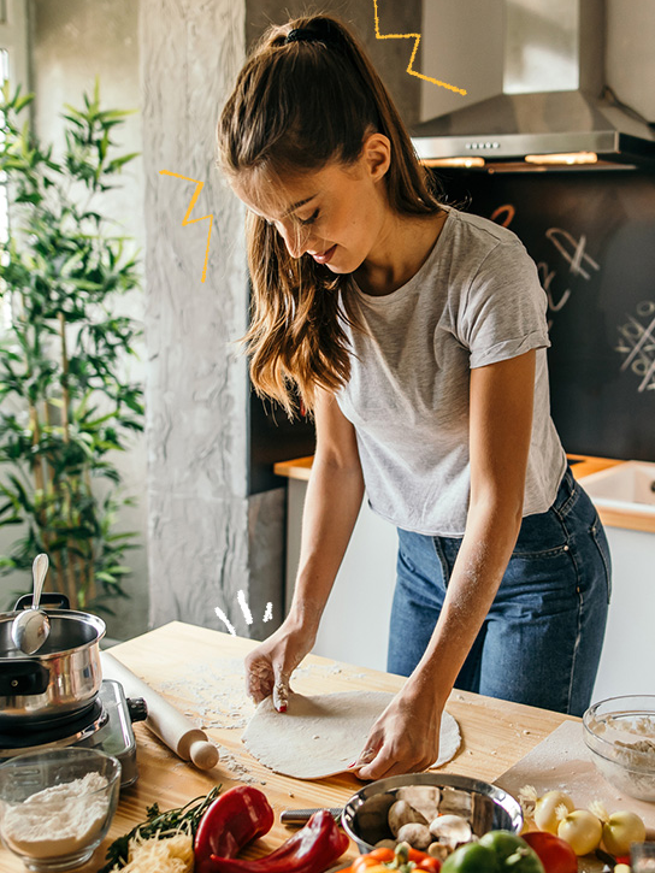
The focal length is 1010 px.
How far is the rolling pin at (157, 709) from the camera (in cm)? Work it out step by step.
Edges: (100, 656), (214, 766)
True size ~ 18.1 cm
Size in pixels = sqrt((214 - 100)**2 + (766 - 656)**2) = 158 px
Distance from the camera = focal length * true size / size in pixels = 1010 * 18.1 / 158 = 115.7 cm
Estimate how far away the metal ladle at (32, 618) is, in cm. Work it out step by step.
Edges: (48, 556), (17, 648)
True size ~ 10.2 cm
Size in pixels = sqrt((48 - 17)**2 + (648 - 556)**2) = 97 px
Distance from the camera = focal length * true size / size in pixels = 1010 * 10.2 / 97 = 106.2 cm
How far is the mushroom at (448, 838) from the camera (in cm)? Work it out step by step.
Edges: (442, 814), (442, 862)
True size ~ 4.2 cm
Size in pixels = 862 - 814 = 48 px
Distance from the camera = focal length * true size / size in pixels = 1010 * 4.2 / 48 = 88.4 cm
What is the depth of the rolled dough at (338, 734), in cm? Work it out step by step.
Edges: (241, 738), (459, 727)
True size ~ 26.0 cm
Size in pixels = sqrt((459 - 241)**2 + (738 - 727)**2) = 218 px
Distance from the camera = focal length * true size / size in pixels = 1010 * 26.0 / 218 = 120.5 cm
